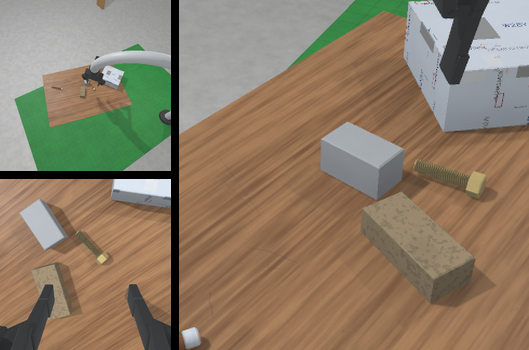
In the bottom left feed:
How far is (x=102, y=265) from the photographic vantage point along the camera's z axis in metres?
0.264

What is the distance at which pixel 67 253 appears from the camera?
265mm

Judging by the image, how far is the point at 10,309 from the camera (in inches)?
11.22

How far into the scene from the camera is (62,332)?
284 mm

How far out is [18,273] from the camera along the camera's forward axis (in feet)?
0.903

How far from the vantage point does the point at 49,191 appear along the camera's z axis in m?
0.255

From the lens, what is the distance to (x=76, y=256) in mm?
265
